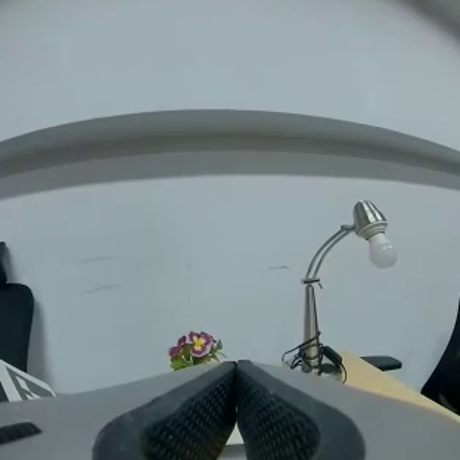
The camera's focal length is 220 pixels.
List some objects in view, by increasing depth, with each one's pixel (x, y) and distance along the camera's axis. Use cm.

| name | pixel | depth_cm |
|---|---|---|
| silver desk lamp | [369, 223] | 36.4 |
| green potted plant | [193, 348] | 43.0 |

